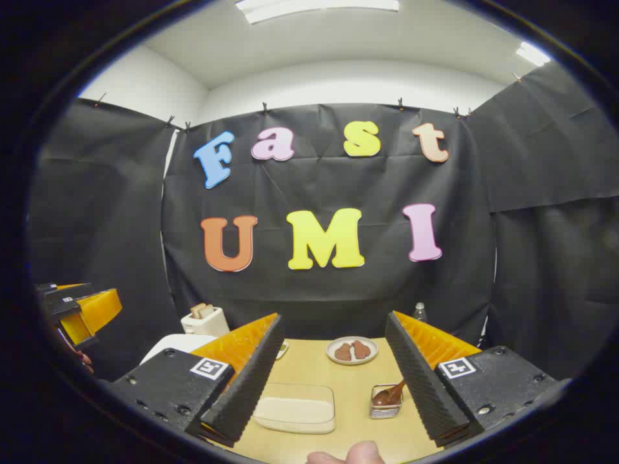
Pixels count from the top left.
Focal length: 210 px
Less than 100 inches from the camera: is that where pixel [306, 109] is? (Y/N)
Y
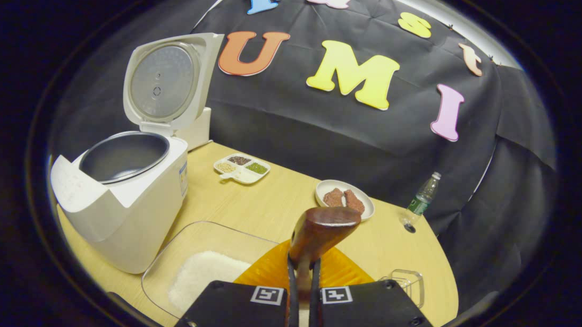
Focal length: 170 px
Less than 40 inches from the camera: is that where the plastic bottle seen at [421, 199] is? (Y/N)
Y
